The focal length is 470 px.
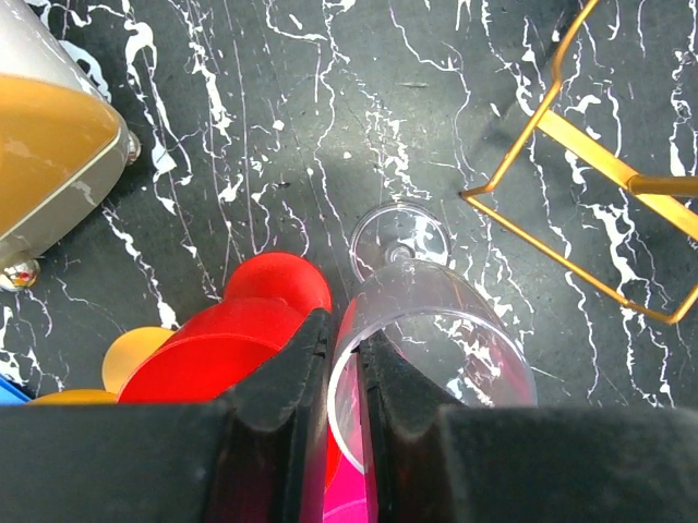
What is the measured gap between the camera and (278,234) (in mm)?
323

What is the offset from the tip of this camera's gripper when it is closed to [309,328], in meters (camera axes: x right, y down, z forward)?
(-0.009, -0.001, -0.024)

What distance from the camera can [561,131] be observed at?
0.884ft

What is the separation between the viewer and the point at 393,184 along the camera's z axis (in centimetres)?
31.9

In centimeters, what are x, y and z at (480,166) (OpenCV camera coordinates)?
(8.9, -6.4, 31.8)

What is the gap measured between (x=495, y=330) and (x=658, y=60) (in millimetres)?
292

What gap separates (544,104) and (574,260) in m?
0.121

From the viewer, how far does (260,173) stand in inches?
12.42

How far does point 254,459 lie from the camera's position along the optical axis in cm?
4.4

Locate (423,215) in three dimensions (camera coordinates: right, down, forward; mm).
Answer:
(51, -32, 323)

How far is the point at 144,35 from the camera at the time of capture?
298 mm

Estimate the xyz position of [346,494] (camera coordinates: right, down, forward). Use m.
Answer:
(-0.001, 0.090, 0.180)

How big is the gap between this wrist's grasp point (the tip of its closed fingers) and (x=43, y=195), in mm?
162

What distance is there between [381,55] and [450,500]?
311 millimetres

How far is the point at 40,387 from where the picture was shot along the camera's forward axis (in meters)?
0.339

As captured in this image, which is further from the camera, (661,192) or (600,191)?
(600,191)

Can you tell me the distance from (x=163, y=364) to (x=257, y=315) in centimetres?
4.0

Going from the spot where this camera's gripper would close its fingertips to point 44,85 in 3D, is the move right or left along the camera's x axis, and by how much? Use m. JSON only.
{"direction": "left", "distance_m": 0.101}

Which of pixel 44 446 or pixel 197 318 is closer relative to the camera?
pixel 44 446

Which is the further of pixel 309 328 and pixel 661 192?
pixel 661 192

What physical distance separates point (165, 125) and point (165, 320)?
5.24 inches

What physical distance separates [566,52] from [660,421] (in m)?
0.334

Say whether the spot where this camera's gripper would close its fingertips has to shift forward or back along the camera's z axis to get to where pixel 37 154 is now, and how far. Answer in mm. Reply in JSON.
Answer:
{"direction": "forward", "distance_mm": 29}

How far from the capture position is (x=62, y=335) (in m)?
0.332

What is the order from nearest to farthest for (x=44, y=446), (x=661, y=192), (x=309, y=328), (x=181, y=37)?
(x=44, y=446) → (x=309, y=328) → (x=661, y=192) → (x=181, y=37)

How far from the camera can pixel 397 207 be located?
1.055 ft

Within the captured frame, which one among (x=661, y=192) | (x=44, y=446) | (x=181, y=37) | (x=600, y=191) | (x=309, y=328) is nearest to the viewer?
(x=44, y=446)
